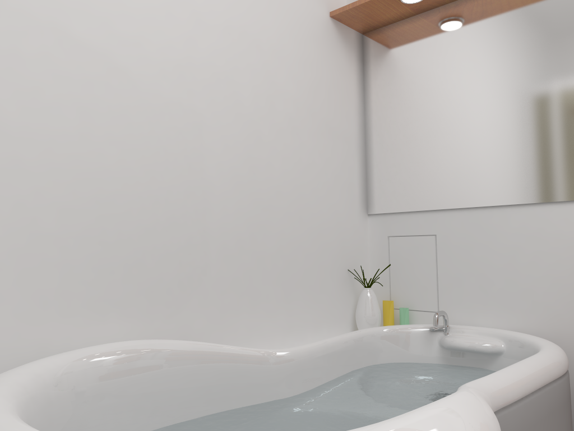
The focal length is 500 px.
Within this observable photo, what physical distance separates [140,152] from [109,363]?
618mm

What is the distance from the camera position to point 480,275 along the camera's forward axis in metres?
2.01

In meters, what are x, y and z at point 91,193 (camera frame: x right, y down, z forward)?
(-0.54, -0.06, 1.38)

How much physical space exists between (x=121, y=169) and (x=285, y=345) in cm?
92

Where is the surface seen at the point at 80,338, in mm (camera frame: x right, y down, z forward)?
(-552, 330, 1332)

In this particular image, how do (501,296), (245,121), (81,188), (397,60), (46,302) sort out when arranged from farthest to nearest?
(397,60)
(501,296)
(245,121)
(81,188)
(46,302)

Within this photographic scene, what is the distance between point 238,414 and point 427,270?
113 cm

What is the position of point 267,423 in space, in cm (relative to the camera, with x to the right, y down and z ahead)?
(-5, 54, 130)

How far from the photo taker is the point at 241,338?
69.0 inches

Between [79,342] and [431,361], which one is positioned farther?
[431,361]

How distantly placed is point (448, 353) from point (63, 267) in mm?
1433

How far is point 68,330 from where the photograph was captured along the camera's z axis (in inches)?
51.5

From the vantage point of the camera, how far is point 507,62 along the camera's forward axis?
6.44 ft

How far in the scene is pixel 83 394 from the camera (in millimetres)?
1137

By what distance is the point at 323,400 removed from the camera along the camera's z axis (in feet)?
4.92

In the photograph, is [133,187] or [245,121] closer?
[133,187]

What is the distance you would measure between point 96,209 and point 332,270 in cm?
109

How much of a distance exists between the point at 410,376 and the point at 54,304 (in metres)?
1.18

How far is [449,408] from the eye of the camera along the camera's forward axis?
2.45ft

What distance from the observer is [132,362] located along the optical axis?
1.28 meters

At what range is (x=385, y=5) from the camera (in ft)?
7.06

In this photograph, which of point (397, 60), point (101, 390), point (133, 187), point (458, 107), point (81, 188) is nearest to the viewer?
point (101, 390)

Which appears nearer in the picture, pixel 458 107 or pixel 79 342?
pixel 79 342
